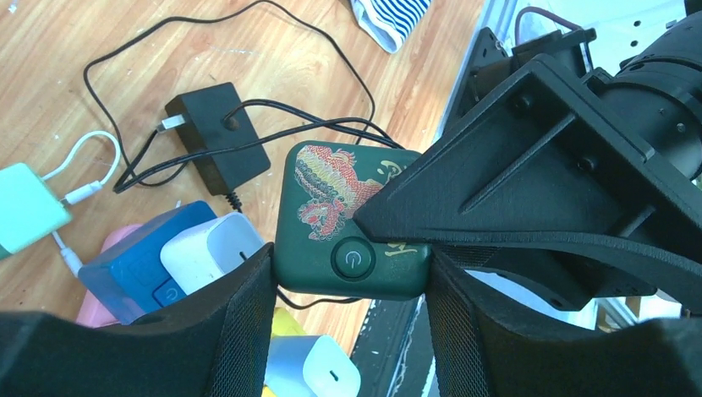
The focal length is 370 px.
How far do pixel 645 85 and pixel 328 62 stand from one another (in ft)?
0.887

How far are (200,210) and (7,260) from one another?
12.4 centimetres

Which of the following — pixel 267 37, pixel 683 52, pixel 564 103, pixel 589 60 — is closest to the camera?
pixel 564 103

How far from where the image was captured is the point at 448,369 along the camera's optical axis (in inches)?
4.06

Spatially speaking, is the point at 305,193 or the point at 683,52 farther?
the point at 683,52

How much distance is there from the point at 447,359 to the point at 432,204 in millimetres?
49

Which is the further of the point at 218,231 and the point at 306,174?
the point at 218,231

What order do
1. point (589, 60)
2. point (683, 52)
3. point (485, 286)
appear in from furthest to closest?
1. point (589, 60)
2. point (683, 52)
3. point (485, 286)

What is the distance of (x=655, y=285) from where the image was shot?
0.390ft

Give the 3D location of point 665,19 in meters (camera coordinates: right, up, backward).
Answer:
(0.474, 0.271, -0.542)

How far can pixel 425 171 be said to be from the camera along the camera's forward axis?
0.417 ft

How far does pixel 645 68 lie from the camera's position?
162 millimetres

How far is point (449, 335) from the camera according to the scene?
0.333ft

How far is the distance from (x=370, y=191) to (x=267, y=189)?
0.201 meters

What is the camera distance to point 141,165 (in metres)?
0.259

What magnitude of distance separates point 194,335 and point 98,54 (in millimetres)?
261

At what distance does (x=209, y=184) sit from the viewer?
10.87 inches

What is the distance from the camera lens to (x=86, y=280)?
198mm

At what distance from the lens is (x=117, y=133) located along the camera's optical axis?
24.9cm

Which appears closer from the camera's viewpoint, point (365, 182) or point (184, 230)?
point (365, 182)

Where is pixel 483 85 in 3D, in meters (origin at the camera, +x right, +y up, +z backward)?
(0.174, 0.149, -0.478)

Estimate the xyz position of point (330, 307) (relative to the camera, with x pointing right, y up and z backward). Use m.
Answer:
(-0.020, -0.104, -0.350)

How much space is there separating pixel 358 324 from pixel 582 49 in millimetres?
368
